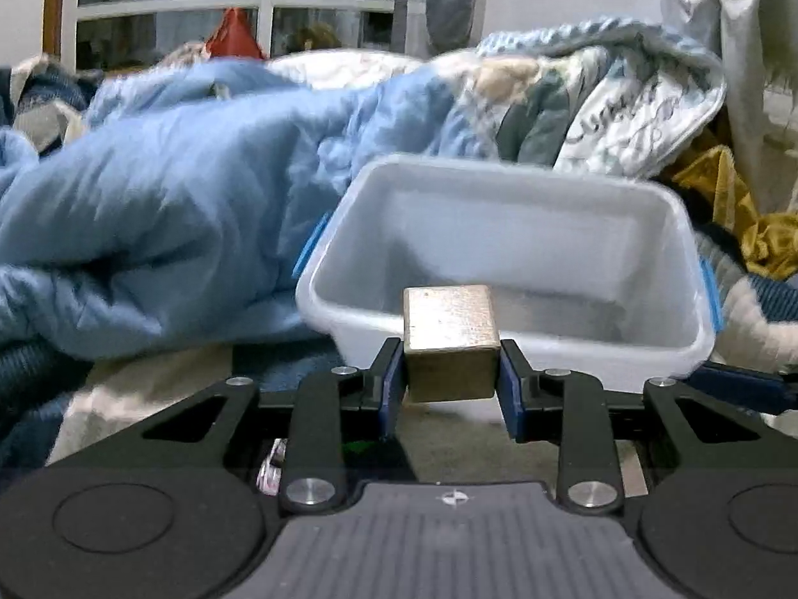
If the wrist turned the camera away from the yellow cloth at column 770, row 229, would it be turning right or left? -> left
If the yellow cloth at column 770, row 229 were shoved to the right across the picture, would it head toward the middle or the edge? -> the edge
